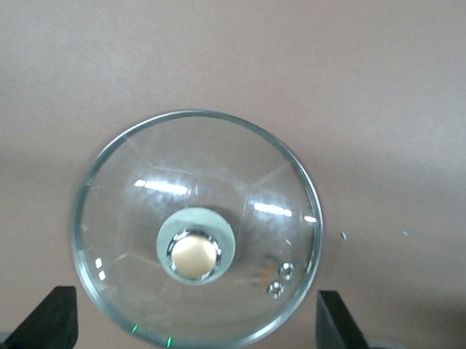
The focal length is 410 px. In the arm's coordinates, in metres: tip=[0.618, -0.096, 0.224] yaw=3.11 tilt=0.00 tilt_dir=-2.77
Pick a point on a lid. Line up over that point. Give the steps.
Lid: at (199, 186)
Spot straight below the gripper: (212, 201)
Gap right in the picture ≈ -0.011 m
Gap up in the picture ≈ 0.016 m
Picture right, in the arm's axes = (cos(yaw), sin(yaw)) = (cos(3.11), sin(3.11)) = (-1.000, 0.032)
Picture up, in the arm's axes = (-sin(yaw), cos(yaw)) = (-0.032, -1.000)
Move = gap right · picture right + gap up · picture up = -0.011 · (-1.000, 0.032) + 0.016 · (-0.032, -1.000) = (0.010, -0.016) m
New position = tip + move = (0.618, -0.096) + (0.010, -0.016) = (0.628, -0.112) m
Distance to move = √(0.010² + (-0.016)²) = 0.019 m
Lined up before moving (within 0.02 m)? 0.019 < 0.02, so yes
